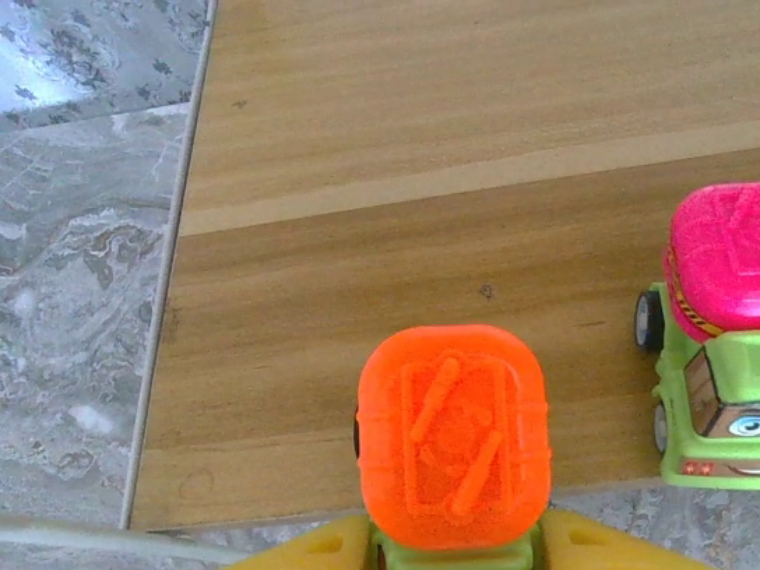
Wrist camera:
A crop window is centered on the pink-topped toy @ (x=752, y=259). To re-center it on the orange-topped block @ (x=451, y=404), which way should it slide, left or right?
left
If the pink-topped toy @ (x=752, y=259) and the orange-topped block @ (x=451, y=404) were accidentally swapped, on which side of the orange-topped block @ (x=451, y=404) would the pink-topped toy @ (x=752, y=259) then be, right or left?
left
After mirroring the image top-to-bottom, which would appear higher, the pink-topped toy @ (x=752, y=259) or the orange-topped block @ (x=451, y=404)?
the orange-topped block
